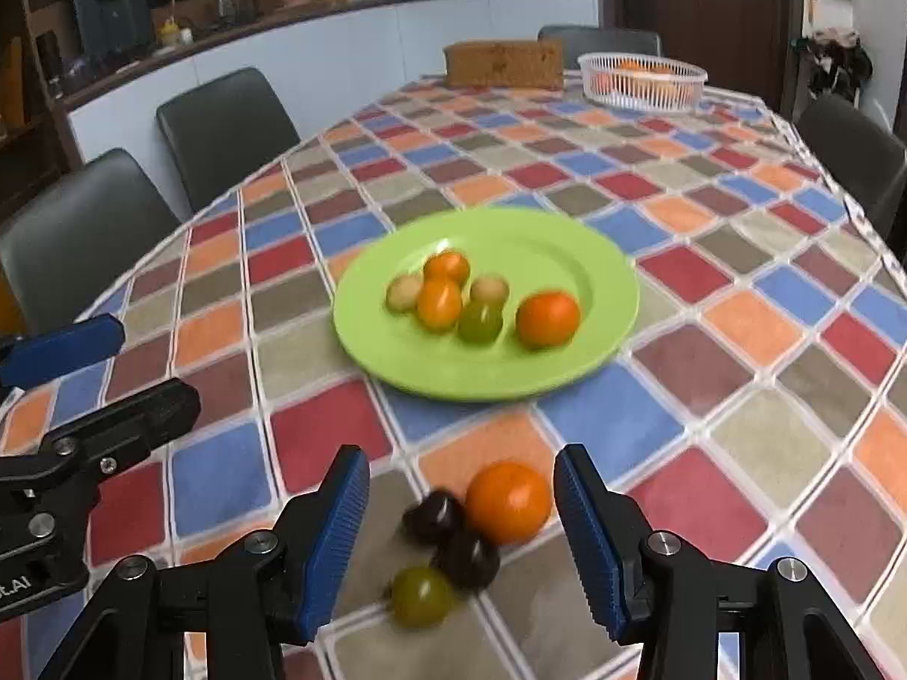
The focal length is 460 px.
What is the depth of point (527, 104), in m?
0.765
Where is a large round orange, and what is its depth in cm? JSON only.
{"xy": [510, 498], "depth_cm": 18.8}
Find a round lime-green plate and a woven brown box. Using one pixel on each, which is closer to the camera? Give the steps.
Round lime-green plate: at (539, 250), depth ≈ 37.5 cm
Woven brown box: at (473, 62), depth ≈ 87.4 cm
Depths: 37.5 < 87.4
Closer to the camera: round lime-green plate
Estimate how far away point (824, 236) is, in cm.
38.3
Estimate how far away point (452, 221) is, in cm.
40.4
